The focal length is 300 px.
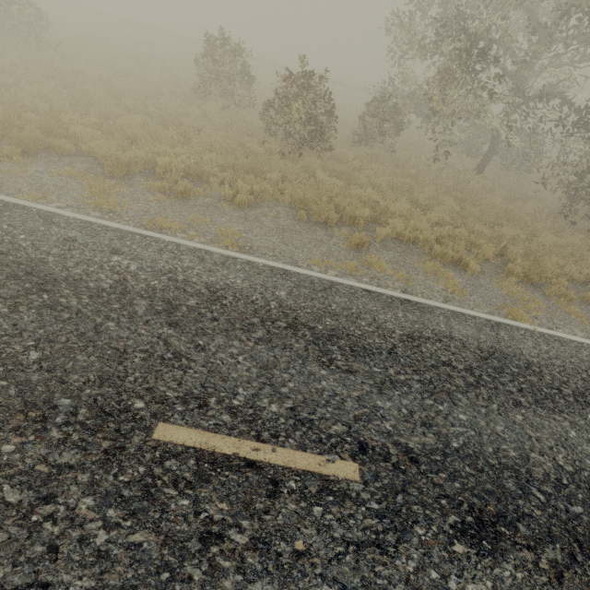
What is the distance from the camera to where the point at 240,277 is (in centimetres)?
536

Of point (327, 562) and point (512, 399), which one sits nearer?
point (327, 562)

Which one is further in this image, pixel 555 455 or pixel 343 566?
pixel 555 455

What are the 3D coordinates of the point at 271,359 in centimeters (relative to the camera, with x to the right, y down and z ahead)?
(-33, 90, 410)

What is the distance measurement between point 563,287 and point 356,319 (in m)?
7.11

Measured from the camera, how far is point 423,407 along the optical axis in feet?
13.3

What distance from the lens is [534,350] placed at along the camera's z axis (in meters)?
5.65

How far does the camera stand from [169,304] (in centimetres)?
446

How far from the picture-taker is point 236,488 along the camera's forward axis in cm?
288

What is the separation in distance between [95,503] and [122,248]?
4.01m

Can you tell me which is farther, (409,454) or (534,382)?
(534,382)

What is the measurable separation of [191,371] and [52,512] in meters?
1.66

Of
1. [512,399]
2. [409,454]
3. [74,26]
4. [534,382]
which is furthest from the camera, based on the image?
[74,26]

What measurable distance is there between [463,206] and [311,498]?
39.2 feet

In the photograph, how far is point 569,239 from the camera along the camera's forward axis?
11.0 metres

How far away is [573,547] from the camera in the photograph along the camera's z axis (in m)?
3.14

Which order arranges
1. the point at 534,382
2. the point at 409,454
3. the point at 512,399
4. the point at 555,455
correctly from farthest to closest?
the point at 534,382 > the point at 512,399 > the point at 555,455 > the point at 409,454

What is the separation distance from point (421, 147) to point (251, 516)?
67.7ft

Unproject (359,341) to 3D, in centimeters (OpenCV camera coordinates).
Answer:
(105, 75, 477)

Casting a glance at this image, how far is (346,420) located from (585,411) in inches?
162

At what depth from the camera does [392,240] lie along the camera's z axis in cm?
837

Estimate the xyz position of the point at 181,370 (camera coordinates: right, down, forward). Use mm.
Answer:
(-1421, 938, 3682)

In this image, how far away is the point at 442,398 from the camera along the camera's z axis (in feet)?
13.9
